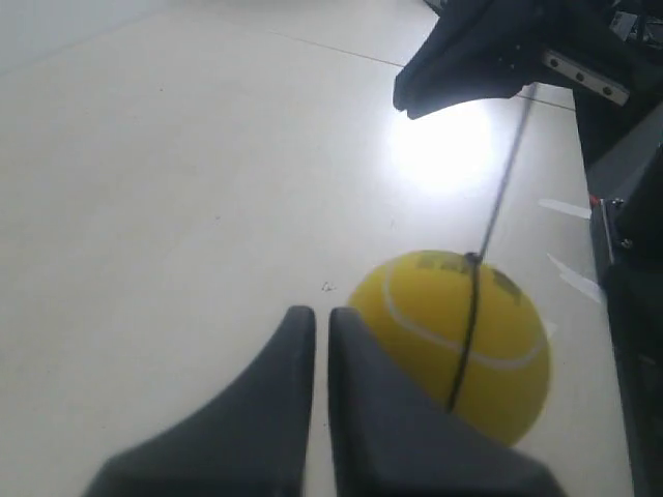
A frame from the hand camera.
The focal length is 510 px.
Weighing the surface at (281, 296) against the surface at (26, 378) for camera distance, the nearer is the surface at (26, 378).
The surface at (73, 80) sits 0.63 meters from the camera.
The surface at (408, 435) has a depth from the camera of 0.06 meters.
